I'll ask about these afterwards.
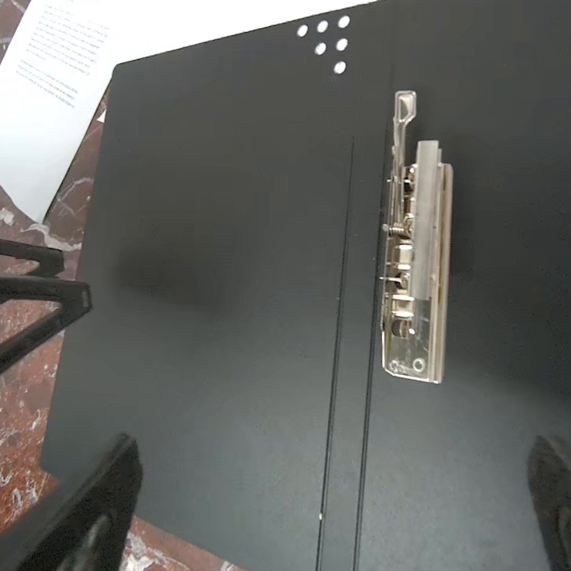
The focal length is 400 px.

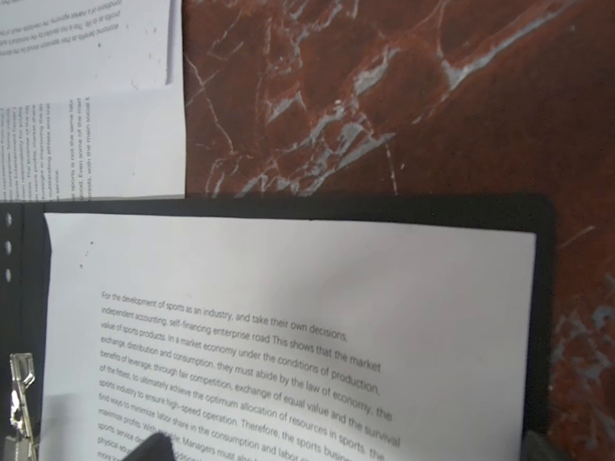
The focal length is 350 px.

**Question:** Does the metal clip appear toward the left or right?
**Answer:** left

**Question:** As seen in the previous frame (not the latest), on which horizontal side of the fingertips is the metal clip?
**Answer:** right

